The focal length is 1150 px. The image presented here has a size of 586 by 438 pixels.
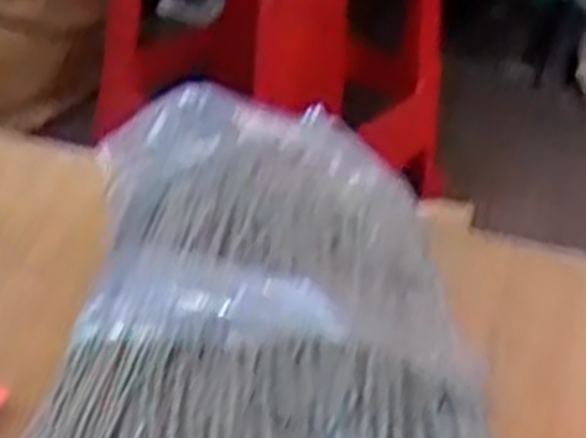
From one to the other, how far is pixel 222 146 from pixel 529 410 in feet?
0.51

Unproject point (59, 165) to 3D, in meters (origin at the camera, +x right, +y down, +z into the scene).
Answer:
(-0.101, -0.023, 0.506)

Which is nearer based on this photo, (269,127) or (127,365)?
(127,365)

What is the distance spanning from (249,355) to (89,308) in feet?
0.19

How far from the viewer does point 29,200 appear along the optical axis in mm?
487

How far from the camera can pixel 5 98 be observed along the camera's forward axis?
177.9cm

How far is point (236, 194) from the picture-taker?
44.4 cm

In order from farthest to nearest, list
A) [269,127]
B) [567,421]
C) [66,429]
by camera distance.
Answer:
[269,127], [567,421], [66,429]

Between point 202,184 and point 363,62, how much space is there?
1.39 metres

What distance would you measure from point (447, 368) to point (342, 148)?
140 mm

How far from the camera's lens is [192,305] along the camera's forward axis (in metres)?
0.37

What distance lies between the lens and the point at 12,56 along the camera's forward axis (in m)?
1.74

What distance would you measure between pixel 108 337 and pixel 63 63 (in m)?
1.43

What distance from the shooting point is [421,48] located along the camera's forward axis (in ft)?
5.18

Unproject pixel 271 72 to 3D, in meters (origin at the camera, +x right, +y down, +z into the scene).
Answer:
(-0.027, -0.186, 1.474)

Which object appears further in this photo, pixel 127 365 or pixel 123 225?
pixel 123 225

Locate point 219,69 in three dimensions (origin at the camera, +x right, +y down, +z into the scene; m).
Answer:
(-0.102, -0.209, 1.632)

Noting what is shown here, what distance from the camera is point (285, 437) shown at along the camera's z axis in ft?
1.15

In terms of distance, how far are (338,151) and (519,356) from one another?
0.13 metres

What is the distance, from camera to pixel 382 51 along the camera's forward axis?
1769mm

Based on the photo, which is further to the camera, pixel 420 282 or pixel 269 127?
pixel 269 127

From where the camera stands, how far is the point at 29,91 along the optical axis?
1.78m

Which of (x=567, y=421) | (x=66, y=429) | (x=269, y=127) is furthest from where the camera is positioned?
(x=269, y=127)
